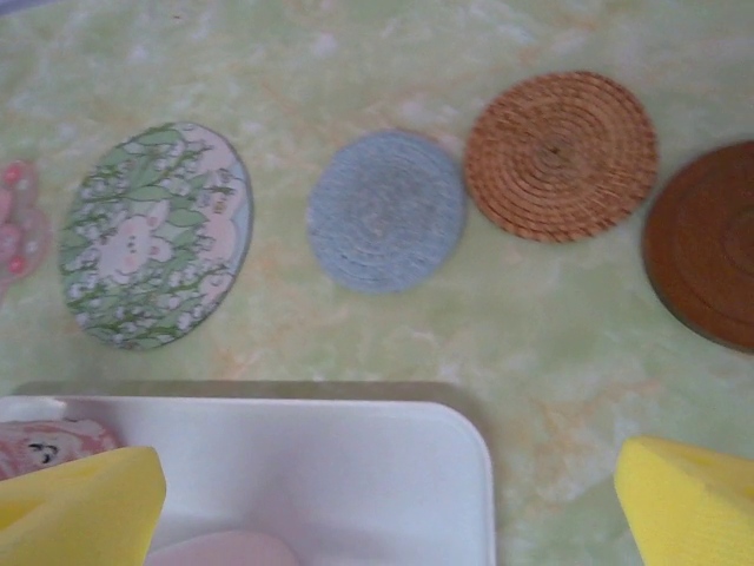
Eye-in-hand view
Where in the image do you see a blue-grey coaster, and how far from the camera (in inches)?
(x=387, y=210), 11 in

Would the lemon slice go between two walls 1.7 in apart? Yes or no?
lemon slice not visible

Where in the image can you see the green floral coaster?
(x=154, y=237)

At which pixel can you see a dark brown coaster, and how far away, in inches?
(x=706, y=241), 9 in

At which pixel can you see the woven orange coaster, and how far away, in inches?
(x=559, y=153), 11 in

